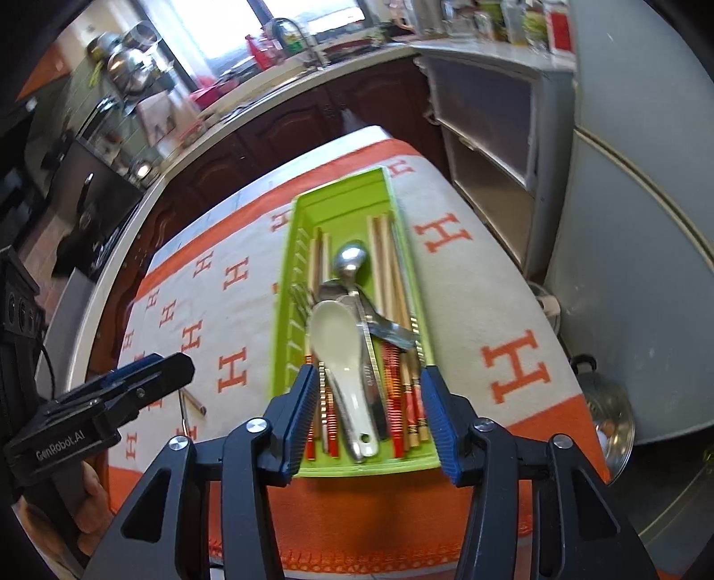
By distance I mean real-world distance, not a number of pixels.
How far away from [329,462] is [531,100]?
0.667m

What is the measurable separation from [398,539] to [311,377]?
0.482 ft

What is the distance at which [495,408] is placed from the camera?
0.168 metres

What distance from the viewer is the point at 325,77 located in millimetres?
699

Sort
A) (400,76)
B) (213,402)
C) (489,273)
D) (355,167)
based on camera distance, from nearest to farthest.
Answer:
(489,273), (213,402), (355,167), (400,76)

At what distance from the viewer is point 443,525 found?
0.449ft

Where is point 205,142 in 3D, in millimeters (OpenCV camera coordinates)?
(-616, -618, 757)

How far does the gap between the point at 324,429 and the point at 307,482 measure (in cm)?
4.9

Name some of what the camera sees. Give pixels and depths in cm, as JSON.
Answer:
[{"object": "white ceramic spoon", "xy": [339, 353], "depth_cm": 21.4}, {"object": "fork", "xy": [299, 297], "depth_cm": 25.7}, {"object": "green tray", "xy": [404, 464], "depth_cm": 13.7}, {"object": "steel spoon", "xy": [353, 261], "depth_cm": 26.3}]

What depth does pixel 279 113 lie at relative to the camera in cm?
76.9

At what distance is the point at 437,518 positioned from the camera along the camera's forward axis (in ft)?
0.463

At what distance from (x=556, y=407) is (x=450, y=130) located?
0.943 m

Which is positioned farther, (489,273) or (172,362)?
(489,273)

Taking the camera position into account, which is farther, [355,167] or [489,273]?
[355,167]

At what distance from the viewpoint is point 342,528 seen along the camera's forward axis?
0.155 m

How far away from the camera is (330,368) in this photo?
21.1 cm

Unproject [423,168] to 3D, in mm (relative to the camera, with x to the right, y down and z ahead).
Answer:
(75, -193, 342)

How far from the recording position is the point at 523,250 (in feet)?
2.476
